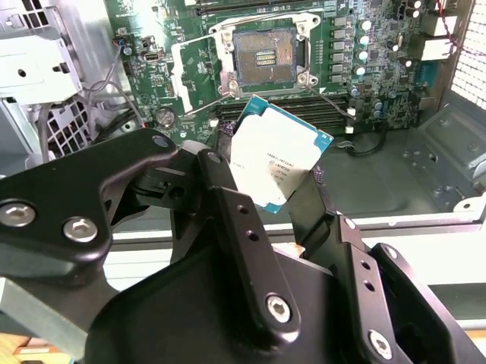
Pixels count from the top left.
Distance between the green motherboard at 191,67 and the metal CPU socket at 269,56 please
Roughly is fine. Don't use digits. eight centimetres
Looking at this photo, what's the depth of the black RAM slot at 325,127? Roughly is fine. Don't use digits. thirty-three centimetres
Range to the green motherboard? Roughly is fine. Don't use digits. thirty centimetres
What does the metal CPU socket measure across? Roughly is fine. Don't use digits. six centimetres
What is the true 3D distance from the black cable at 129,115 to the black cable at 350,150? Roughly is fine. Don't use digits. twenty-five centimetres
